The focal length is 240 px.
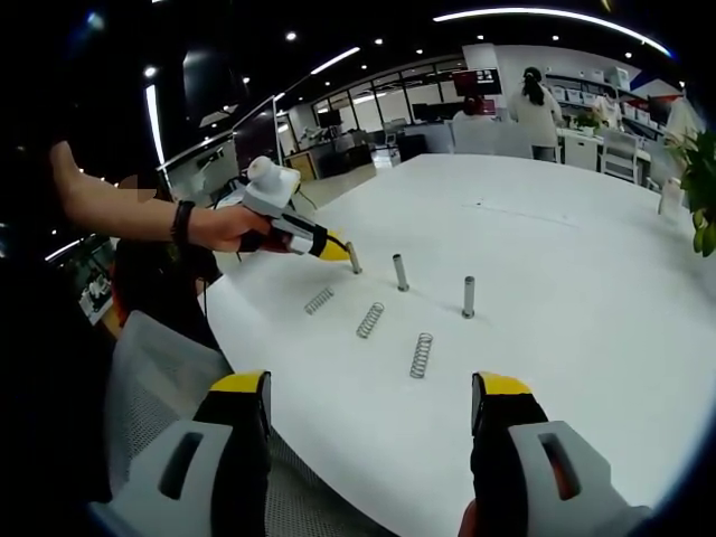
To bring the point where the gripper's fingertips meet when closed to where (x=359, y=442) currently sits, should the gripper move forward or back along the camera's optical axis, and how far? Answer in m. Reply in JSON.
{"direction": "forward", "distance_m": 0.061}

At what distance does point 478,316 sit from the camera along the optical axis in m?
0.27

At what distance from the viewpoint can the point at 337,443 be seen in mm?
189

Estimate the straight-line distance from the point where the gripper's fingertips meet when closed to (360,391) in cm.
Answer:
12.7

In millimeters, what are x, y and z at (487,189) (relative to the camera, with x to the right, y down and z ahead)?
(338, -237, 578)

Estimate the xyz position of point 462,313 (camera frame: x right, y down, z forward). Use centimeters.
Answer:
(12.1, 5.1, 28.1)

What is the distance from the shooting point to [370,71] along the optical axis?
4275 millimetres

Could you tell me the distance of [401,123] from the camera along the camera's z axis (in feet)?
15.71

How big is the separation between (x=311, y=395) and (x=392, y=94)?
6.34 metres

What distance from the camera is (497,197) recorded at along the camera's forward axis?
52.6cm

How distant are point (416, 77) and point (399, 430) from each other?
639.4 cm

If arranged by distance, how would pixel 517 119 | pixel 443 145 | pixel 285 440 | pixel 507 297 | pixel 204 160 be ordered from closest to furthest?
pixel 285 440 < pixel 507 297 < pixel 517 119 < pixel 443 145 < pixel 204 160

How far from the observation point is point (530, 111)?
142.8 centimetres

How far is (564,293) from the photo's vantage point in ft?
0.81

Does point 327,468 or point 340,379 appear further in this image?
point 340,379

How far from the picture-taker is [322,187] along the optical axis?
4.17 m

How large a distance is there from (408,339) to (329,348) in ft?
0.34

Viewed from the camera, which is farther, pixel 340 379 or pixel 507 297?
pixel 507 297

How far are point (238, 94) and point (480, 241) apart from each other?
5.87 m

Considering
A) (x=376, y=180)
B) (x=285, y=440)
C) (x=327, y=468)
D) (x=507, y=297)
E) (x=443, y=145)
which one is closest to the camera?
(x=327, y=468)

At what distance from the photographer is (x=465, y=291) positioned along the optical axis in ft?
0.83

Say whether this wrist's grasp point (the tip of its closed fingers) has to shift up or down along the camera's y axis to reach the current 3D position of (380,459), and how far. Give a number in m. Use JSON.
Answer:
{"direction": "down", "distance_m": 0.108}

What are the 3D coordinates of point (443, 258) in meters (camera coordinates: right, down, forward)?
(0.127, -0.024, 0.380)

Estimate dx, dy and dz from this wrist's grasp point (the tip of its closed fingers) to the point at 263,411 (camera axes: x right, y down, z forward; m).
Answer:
(-0.041, -0.013, -0.057)

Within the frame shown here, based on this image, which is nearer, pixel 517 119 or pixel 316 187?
pixel 517 119

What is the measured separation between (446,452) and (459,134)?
1372 millimetres

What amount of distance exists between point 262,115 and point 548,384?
2.667 feet
